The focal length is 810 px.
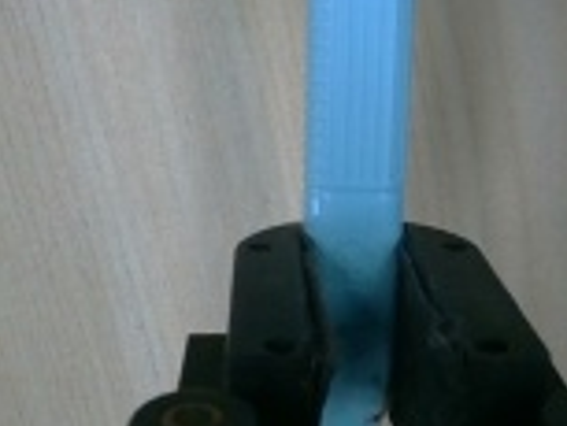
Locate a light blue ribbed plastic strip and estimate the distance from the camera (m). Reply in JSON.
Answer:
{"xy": [361, 90], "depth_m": 0.085}

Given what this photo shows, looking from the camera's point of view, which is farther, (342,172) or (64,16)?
(64,16)

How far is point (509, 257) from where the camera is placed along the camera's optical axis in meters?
0.147

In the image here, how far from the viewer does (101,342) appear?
15.5 cm

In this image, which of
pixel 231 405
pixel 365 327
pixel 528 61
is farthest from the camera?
pixel 528 61

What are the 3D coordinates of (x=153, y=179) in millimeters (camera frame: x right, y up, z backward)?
(-24, 6, -148)

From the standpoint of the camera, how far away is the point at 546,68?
5.49 inches

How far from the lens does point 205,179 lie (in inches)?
5.79

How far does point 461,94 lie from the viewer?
141 mm

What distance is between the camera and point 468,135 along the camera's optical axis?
14.3 centimetres

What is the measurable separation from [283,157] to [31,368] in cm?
6.5

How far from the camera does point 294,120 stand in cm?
14.4

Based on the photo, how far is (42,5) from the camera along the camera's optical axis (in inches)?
5.61

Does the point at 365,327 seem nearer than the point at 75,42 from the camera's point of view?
Yes

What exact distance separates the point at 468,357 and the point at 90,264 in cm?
9.6

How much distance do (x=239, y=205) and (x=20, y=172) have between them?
1.62 inches

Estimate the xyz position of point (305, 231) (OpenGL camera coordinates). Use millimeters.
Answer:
(2, -2, -91)

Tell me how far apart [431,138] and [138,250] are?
57mm
